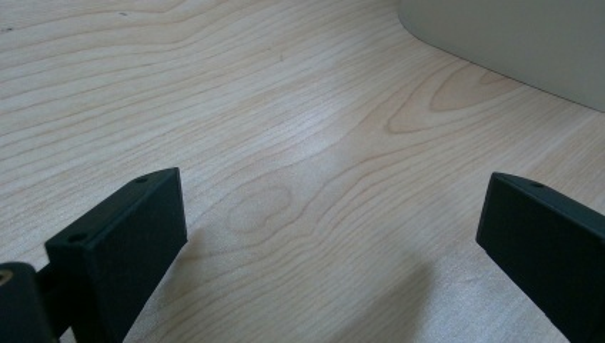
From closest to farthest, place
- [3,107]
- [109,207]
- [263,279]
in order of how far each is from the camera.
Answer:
[109,207] < [263,279] < [3,107]

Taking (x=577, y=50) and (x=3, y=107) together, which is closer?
(x=3, y=107)

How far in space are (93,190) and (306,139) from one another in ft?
0.26

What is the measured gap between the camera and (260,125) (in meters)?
0.13

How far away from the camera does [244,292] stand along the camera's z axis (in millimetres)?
96

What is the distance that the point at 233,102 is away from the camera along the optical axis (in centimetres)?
13.5

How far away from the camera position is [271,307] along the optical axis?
9.5cm

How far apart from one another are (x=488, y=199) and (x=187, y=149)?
0.10 meters

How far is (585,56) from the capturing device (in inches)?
5.88

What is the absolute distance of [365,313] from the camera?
97mm

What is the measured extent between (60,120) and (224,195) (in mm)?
72

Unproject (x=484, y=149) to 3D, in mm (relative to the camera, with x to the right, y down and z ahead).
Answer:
(81, -10, 138)

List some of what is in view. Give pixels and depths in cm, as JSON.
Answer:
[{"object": "bin wall", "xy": [512, 43], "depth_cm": 16.0}]

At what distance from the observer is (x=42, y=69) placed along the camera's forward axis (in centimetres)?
13.1

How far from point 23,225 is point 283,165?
0.287 feet

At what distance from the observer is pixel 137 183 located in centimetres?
7.7

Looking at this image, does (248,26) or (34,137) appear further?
(248,26)

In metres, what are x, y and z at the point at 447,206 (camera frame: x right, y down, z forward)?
(0.057, 0.014, 0.121)
